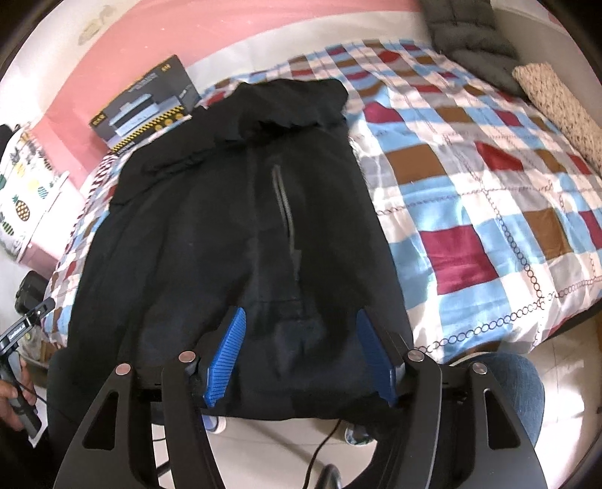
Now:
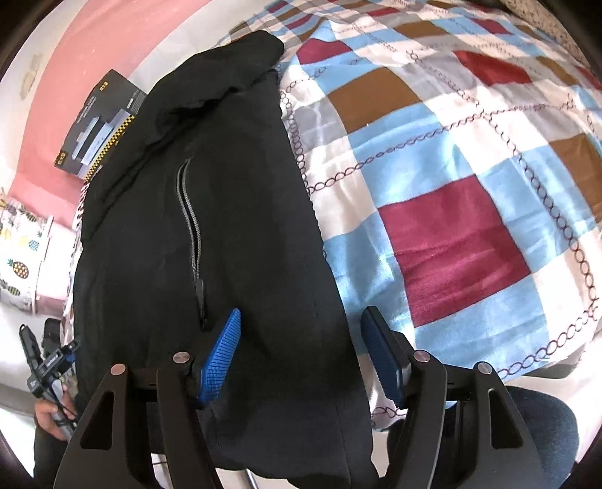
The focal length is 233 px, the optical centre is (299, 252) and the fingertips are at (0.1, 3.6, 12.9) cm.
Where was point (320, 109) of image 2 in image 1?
[379, 162]
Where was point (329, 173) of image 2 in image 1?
[386, 206]
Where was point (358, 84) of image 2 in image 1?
[407, 151]
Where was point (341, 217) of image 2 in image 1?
[393, 233]
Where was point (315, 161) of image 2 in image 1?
[377, 197]
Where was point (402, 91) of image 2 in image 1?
[435, 164]
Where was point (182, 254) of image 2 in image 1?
[275, 233]
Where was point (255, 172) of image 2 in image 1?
[347, 192]
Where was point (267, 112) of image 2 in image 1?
[349, 153]
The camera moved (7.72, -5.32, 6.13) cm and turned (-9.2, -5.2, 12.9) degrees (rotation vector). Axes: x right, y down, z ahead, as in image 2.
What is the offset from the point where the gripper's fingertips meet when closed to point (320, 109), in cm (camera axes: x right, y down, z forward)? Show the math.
Same point in image 1: (379, 162)
Lens distortion: too large to triangulate
Estimated depth ~ 18.5 cm
Right of the camera ~ 2.0 cm
Down from the camera ~ -13.2 cm
Offset = (right, down, depth) - fingertips = (2.0, -13.2, 18.5) - (0.1, 3.6, 12.9) = (1.9, -16.8, 5.6) cm
If I closed now, would that point be between the fingertips? no
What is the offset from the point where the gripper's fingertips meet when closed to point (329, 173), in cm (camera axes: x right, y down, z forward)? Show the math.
Same point in image 1: (386, 206)
Lens distortion: too large to triangulate
Estimated depth ~ 15.5 cm
Right of the camera ~ 2.1 cm
Down from the camera ~ -5.6 cm
Offset = (right, down, depth) - fingertips = (2.1, -5.6, 15.5) - (0.1, 3.6, 12.9) = (2.0, -9.2, 2.6) cm
If I closed now, would that point be between the fingertips? no
